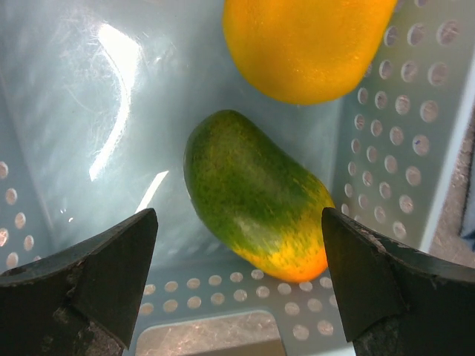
The range from the camera to the yellow fruit at (x=306, y=52) is 11.3 cm.
The TCP must translate sideways to align with the yellow fruit at (x=306, y=52), by 2.8 cm to the right.
